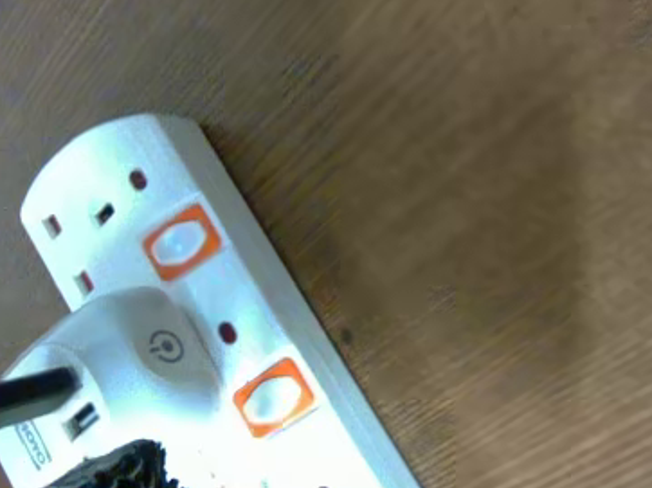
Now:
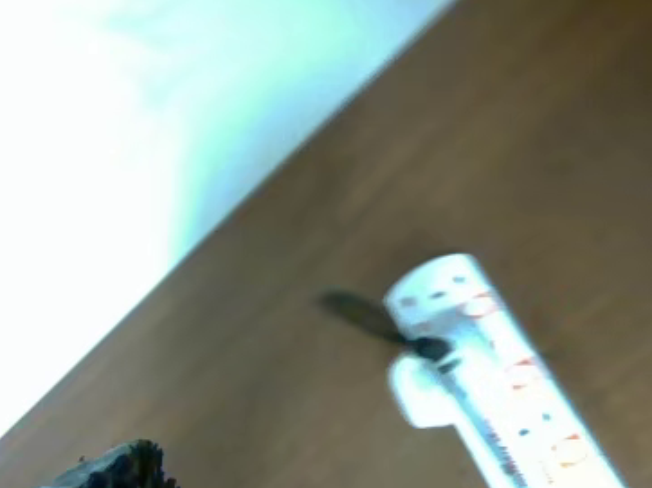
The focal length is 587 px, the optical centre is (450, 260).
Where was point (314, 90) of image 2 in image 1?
out of view
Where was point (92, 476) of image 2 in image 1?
on the gripper
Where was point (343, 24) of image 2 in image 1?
out of view
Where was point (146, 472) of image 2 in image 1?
on the gripper
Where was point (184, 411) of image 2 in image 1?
out of view
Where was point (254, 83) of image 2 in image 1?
out of view
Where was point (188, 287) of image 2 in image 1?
out of view
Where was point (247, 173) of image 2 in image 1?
out of view
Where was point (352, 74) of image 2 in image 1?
out of view
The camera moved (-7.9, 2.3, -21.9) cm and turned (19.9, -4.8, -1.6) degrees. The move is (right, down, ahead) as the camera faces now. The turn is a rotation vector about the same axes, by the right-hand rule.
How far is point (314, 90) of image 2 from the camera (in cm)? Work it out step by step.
In image 1: out of view, so can't triangulate
Estimated depth ≈ 49.9 cm
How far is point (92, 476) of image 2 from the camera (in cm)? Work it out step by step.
In image 1: it moves with the camera, so can't triangulate
Estimated depth ≈ 7.9 cm
